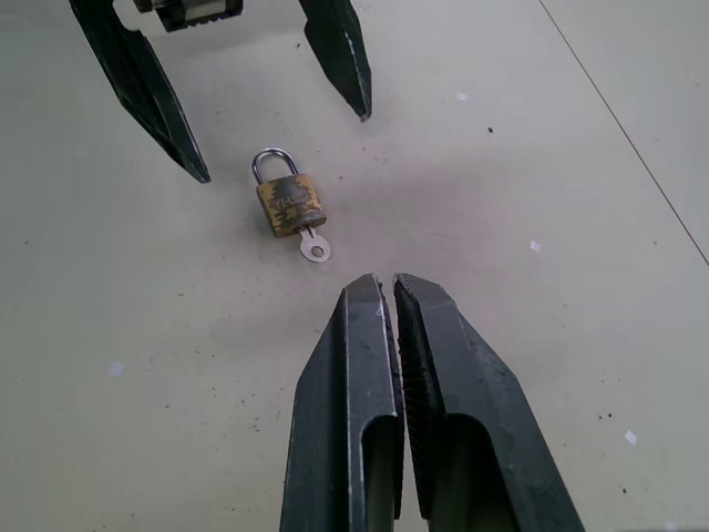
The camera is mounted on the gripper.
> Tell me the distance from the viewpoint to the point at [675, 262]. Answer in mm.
230 mm
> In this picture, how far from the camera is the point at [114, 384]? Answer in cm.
15.6 cm
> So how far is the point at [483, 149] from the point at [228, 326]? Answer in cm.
16.1 cm
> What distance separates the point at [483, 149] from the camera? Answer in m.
0.235 m
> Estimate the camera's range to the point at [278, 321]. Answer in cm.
17.7 cm
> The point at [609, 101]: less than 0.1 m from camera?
No
